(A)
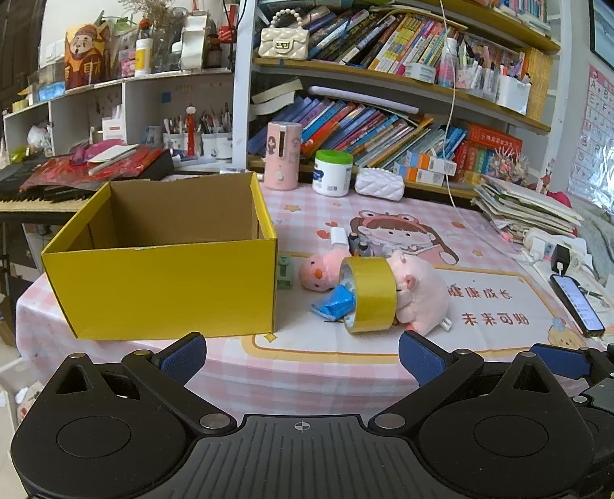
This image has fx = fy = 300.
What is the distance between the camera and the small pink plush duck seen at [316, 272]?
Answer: That's 384 mm.
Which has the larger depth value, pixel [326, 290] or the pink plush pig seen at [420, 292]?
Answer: My answer is pixel [326, 290].
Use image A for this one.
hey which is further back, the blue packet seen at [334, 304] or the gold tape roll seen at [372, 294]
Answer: The blue packet is the farther one.
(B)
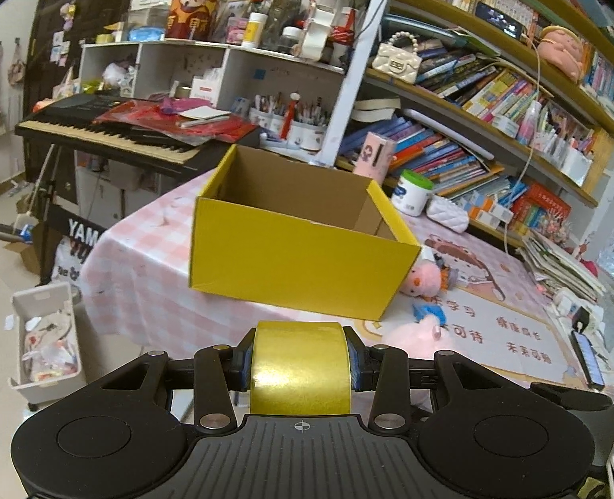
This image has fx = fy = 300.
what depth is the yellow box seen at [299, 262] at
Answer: Maybe 318 mm.
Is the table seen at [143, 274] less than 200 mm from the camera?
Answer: No
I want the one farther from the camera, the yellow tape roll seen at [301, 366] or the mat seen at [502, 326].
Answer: That's the mat.
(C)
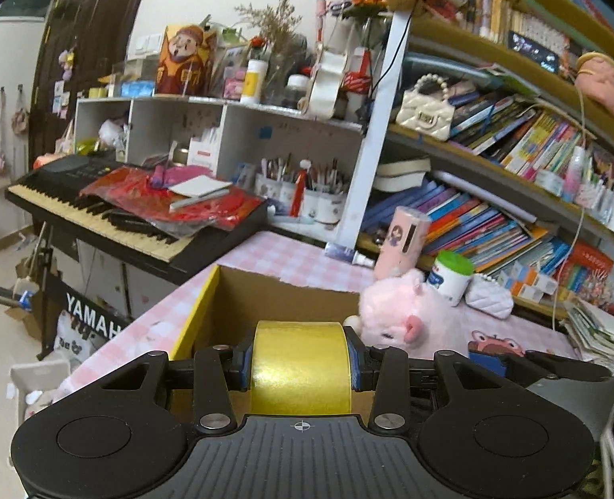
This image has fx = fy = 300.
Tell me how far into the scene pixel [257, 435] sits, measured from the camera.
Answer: The camera is 54 mm from pixel [257, 435].
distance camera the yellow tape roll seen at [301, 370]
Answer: The camera is 100 mm from the yellow tape roll seen at [301, 370].
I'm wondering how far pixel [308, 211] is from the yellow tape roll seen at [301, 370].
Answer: roughly 836 mm
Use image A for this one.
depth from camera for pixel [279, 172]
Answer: 720 mm.
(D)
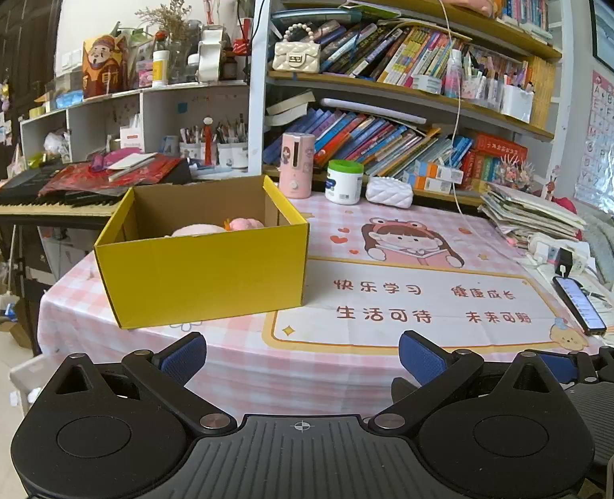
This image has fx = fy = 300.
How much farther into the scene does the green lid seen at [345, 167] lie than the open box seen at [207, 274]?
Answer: The green lid seen at [345, 167] is farther by 405 mm.
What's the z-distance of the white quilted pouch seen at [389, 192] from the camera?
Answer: I'd say 770 mm.
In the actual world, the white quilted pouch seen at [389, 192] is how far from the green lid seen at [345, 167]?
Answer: Approximately 143 mm.
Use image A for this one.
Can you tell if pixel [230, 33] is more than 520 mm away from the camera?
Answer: Yes
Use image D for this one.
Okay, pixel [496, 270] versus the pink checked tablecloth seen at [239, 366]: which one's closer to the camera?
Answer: It looks like the pink checked tablecloth seen at [239, 366] is nearer.
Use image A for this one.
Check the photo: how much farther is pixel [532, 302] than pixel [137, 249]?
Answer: by 192 mm
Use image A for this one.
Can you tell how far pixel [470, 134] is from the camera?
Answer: I'd say 813 mm.
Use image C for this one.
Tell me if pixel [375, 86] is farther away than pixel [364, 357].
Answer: Yes
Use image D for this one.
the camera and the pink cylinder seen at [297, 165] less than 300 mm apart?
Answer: No
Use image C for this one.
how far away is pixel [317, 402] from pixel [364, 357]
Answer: Just about 23 mm.
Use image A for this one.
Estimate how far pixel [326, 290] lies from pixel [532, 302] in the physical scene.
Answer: Close to 393 mm.
